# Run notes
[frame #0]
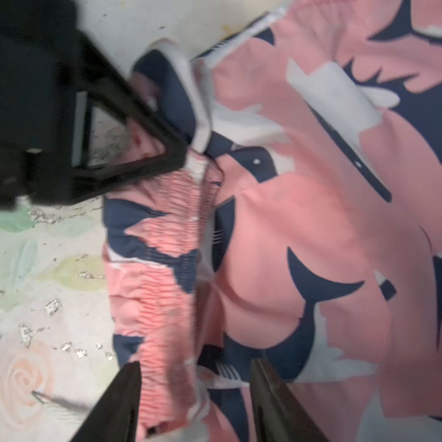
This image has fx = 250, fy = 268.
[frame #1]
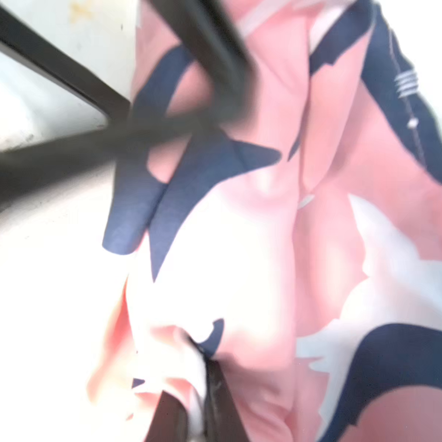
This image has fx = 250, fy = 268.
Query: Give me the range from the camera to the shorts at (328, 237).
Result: Roughly 10.7cm
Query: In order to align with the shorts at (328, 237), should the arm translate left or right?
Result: Right
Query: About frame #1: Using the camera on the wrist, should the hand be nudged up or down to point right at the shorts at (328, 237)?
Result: Up
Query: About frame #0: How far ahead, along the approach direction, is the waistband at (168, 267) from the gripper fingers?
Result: Roughly 4.0cm
